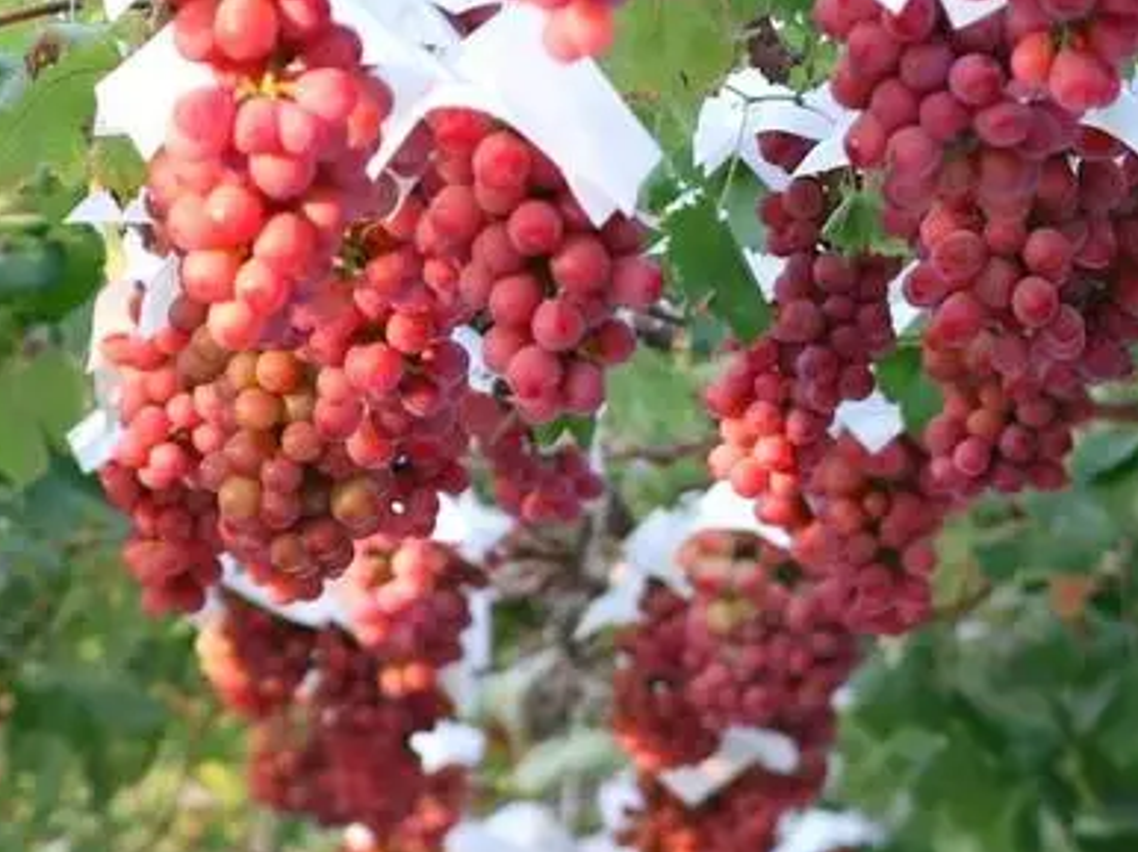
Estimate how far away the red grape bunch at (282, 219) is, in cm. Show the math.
Edges: (353, 51), (209, 340)
Physical size ~ 20.3 cm
Size in the image = sqrt((353 - 209)**2 + (340 - 51)**2) = 323 px
Focal length ~ 3750 px
Depth = focal length * physical size / size in the image = 3750 * 20.3 / 323 = 235.7 cm
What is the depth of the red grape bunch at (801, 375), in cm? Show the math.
Edges: (882, 257), (756, 517)
Physical size ~ 25.0 cm
Size in the image = sqrt((882 - 756)**2 + (517 - 257)**2) = 289 px
Depth = focal length * physical size / size in the image = 3750 * 25.0 / 289 = 324.4 cm
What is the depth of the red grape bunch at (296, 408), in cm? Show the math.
Edges: (168, 265), (168, 612)
Physical size ~ 26.2 cm
Size in the image = 612 - 265 = 347 px
Depth = focal length * physical size / size in the image = 3750 * 26.2 / 347 = 283.1 cm
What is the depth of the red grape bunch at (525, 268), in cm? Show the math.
Edges: (423, 120), (598, 408)
Physical size ~ 23.4 cm
Size in the image = sqrt((598 - 423)**2 + (408 - 120)**2) = 337 px
Depth = focal length * physical size / size in the image = 3750 * 23.4 / 337 = 260.4 cm
